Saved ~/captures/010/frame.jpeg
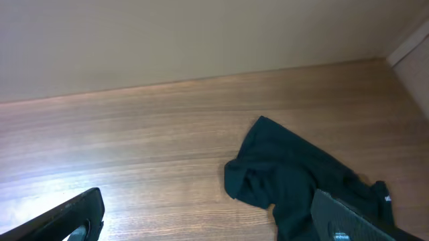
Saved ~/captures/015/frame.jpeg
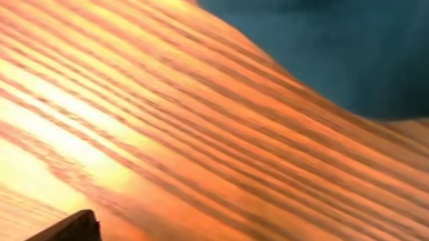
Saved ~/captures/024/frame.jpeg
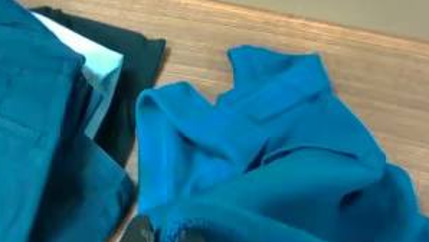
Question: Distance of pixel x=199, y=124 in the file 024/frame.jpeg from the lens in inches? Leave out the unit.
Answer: 17.7

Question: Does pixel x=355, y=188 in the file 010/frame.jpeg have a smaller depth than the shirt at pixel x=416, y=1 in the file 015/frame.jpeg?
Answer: no

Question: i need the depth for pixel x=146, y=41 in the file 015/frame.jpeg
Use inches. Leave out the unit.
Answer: 6.8

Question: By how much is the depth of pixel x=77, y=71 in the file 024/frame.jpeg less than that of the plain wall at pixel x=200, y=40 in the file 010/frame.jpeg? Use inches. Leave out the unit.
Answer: 2.7

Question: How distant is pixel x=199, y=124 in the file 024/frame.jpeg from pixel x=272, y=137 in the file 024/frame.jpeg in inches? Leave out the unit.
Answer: 2.7

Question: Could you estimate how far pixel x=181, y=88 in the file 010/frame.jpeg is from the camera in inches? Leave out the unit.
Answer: 23.8

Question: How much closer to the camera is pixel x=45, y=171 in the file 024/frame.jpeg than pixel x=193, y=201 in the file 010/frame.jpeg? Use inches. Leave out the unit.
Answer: 2.7

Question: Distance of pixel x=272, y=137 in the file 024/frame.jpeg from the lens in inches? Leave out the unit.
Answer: 17.6

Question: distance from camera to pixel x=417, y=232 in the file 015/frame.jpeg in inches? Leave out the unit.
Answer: 6.7

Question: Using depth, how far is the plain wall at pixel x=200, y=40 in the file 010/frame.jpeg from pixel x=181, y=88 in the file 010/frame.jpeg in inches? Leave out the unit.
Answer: 6.1

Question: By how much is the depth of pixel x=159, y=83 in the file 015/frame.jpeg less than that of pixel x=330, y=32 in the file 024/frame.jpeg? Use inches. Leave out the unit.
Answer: 15.4

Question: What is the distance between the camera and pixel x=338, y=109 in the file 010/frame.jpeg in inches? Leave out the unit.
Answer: 21.5

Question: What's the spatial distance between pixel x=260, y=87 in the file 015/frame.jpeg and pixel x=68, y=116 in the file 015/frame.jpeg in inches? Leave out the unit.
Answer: 3.8

